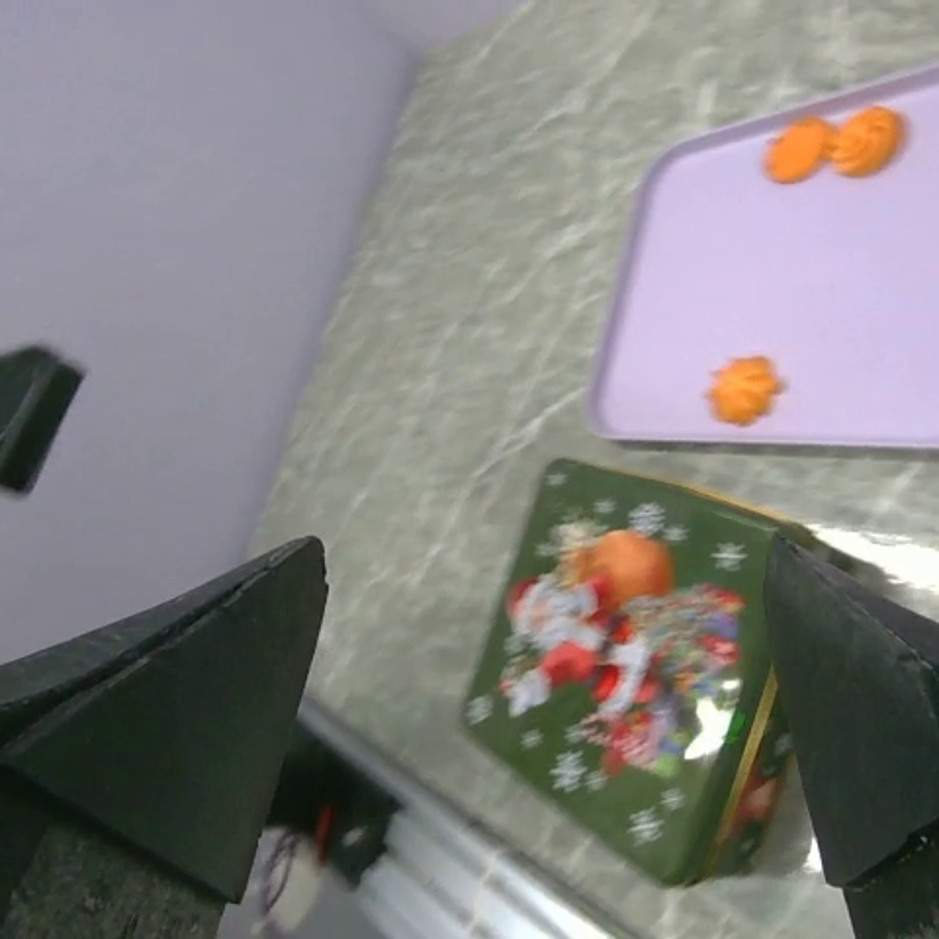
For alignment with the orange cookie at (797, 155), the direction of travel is right.
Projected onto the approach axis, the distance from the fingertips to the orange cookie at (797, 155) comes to 14 inches.
